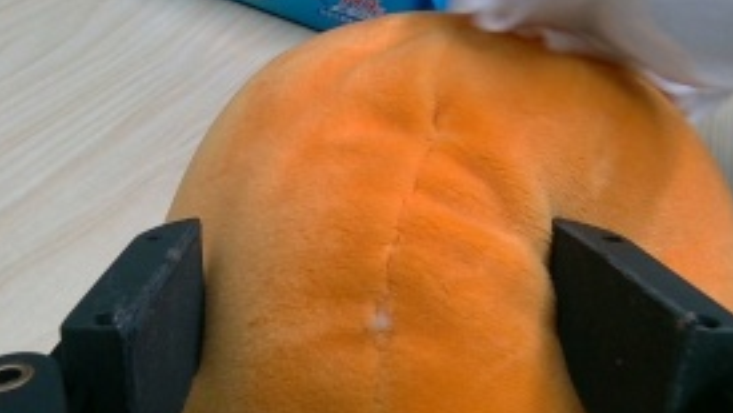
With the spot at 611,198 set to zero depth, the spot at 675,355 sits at -3 centimetres.
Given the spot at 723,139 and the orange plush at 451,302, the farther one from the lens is the spot at 723,139.
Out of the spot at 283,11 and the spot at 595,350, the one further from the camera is the spot at 283,11.
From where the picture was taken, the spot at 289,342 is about 8 centimetres away.
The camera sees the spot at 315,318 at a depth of 8 centimetres.
